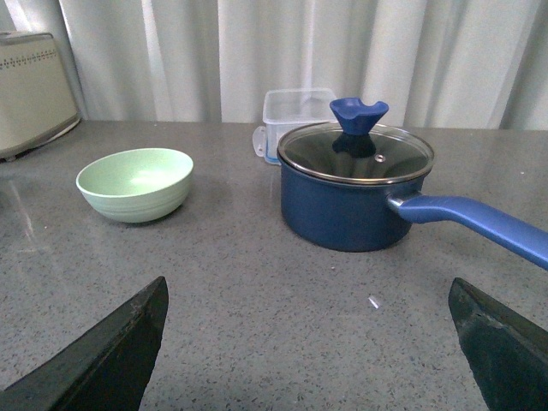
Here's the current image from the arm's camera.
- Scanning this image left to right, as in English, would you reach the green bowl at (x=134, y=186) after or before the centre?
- Before.
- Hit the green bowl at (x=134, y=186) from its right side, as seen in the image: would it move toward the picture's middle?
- No.
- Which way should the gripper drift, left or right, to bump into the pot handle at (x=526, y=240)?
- Right.
